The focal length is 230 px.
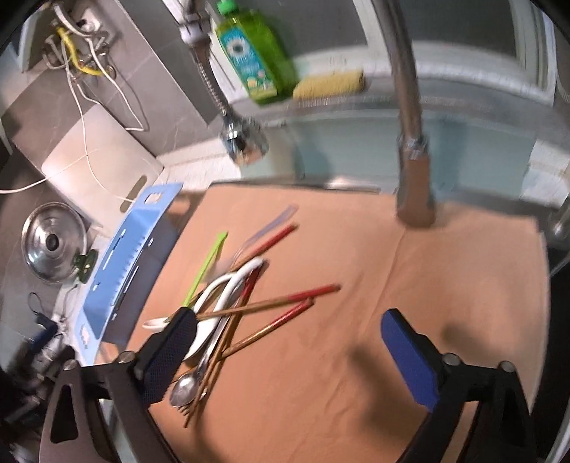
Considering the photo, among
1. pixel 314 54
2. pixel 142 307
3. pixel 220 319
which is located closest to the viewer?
pixel 220 319

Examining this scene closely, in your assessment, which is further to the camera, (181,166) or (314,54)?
(181,166)

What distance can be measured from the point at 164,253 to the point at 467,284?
437mm

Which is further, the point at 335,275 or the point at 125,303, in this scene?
the point at 125,303

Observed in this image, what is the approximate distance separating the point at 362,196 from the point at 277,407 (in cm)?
25.4

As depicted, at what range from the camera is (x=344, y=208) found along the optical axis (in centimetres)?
27.1

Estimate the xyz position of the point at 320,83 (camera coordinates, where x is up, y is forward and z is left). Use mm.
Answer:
(272, 355, -63)

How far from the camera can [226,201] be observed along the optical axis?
385 mm

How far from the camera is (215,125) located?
48.7cm

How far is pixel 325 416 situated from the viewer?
0.152 meters

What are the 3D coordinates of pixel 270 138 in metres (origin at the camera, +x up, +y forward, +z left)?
(0.144, 0.340, 0.022)

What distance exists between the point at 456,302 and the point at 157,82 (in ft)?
2.137

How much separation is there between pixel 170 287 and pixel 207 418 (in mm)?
210

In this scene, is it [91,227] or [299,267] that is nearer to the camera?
[299,267]

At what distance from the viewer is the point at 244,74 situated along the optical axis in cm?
35.9

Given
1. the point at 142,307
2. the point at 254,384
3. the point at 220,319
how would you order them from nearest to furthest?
the point at 254,384 < the point at 220,319 < the point at 142,307

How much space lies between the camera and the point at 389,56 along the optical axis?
0.134 metres

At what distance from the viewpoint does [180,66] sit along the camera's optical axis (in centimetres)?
38.3

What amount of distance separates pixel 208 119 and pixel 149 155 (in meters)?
0.297

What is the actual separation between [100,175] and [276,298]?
2.114ft

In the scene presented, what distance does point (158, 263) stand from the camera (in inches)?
14.01

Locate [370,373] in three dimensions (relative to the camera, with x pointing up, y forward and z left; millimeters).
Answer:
(-122, 161, -74)

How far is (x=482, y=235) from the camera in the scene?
18.1cm
